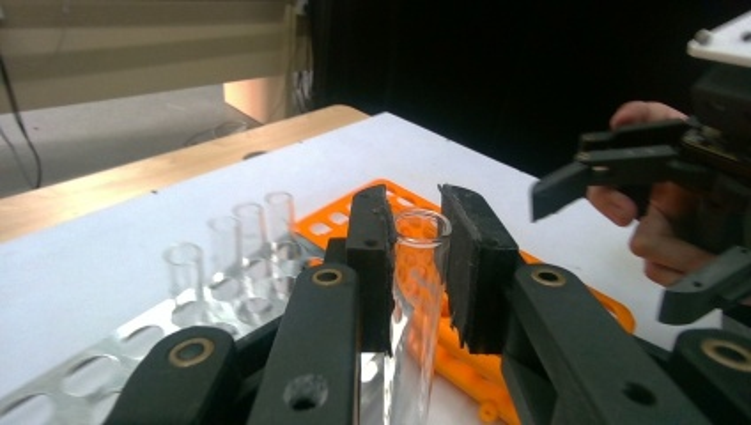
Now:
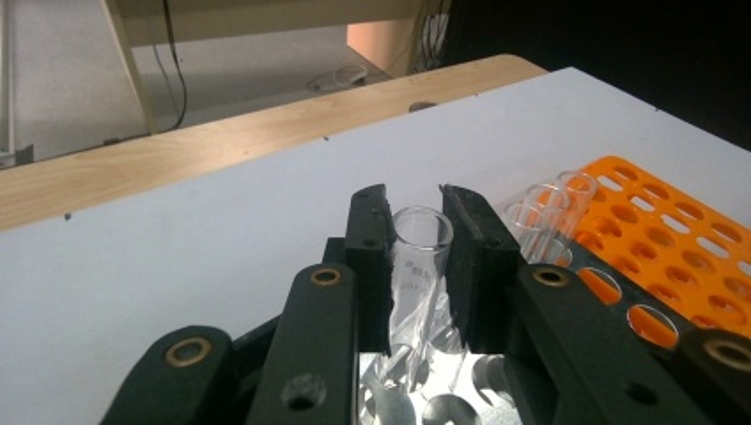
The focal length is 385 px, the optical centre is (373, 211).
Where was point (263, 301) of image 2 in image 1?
[73, 335]
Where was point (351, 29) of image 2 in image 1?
[228, 87]
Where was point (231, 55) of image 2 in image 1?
[97, 120]
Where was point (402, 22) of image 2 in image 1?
[274, 78]
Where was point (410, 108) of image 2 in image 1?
[243, 158]
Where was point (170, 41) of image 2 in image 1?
[14, 110]
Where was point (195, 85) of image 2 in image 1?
[54, 153]
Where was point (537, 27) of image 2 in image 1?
[388, 78]
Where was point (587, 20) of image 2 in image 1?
[423, 71]
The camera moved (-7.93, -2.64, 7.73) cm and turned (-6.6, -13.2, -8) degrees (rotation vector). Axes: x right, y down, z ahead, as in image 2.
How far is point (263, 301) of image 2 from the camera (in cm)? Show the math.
Same point in image 1: (73, 335)
Lens distortion: small
With the camera's turn undone = (73, 335) rotated by (6.6, 13.2, 8) degrees = (191, 244)
Parallax in x = 191 − 263 = -72 px
Pixels from centre = 191 − 373 = -182 px
Depth = (focal length × move right − pixels from centre × move ahead) / parallax = (385 × (-7.93) − (-182) × 7.73) / (-72) = (-3053.05 − (-1406.86)) / (-72) = -1646.19 / (-72) = 22.9 cm
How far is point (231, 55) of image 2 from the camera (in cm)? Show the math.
Same point in image 1: (97, 120)
Lens distortion: small
With the camera's turn undone = (97, 120) rotated by (6.6, 13.2, 8) degrees = (223, 57)
Parallax in x = 223 − 231 = -8 px, too small to triangulate
Depth ≈ 200.2 cm
